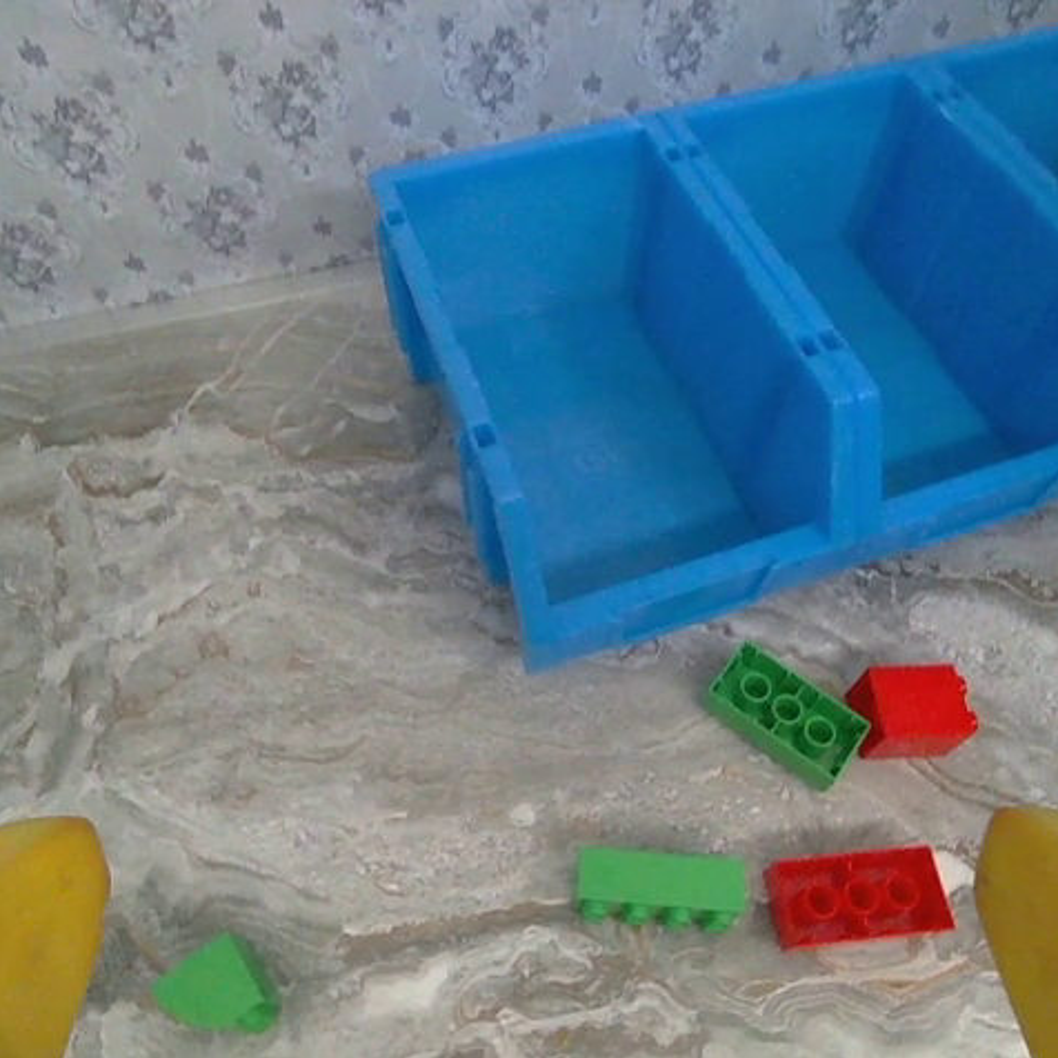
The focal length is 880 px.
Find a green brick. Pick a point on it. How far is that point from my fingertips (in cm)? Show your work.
Where the fingertips would meet: at (536, 862), depth ≈ 9.3 cm
Green brick: at (796, 723), depth ≈ 37.6 cm
Forward = object depth − fingertip depth = 37.6 − 9.3 = 28.3 cm
Right of the fingertips ≈ 11.6 cm
Down from the fingertips ≈ 4.6 cm
Total distance = √(forward² + right² + down²) = √(28.3² + 11.6² + 4.6²) = 30.9 cm
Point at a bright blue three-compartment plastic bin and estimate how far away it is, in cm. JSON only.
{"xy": [763, 343], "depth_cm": 39.4}
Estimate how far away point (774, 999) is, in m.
0.337
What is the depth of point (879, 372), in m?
0.499
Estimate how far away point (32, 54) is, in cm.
42.1
